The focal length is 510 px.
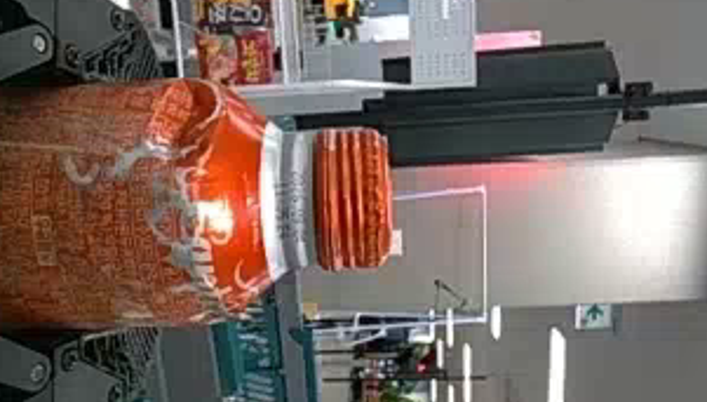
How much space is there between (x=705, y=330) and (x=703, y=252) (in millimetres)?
452

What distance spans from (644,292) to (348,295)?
4.645ft

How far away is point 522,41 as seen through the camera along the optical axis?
2118 millimetres

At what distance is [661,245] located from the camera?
236.8 centimetres

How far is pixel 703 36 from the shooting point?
8.286ft

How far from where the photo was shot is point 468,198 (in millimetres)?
2365

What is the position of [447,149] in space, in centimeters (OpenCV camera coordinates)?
(30.4, -16.7, 165.5)

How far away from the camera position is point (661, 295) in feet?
7.919

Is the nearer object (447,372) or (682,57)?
(682,57)

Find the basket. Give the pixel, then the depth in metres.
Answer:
(292,396), 0.646 metres

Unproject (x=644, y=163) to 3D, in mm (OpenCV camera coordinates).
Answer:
(1321, -170, 2306)

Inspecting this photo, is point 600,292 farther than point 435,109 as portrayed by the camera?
Yes

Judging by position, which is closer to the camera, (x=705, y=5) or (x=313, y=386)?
(x=313, y=386)

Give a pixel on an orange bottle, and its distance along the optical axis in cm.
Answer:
[88, 203], 12.7 cm

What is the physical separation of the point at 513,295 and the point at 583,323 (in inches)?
54.85

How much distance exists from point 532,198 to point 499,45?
0.720 metres

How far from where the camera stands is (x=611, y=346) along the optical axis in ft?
11.707

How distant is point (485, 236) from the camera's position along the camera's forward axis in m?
2.327

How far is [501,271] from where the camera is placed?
243.9 centimetres
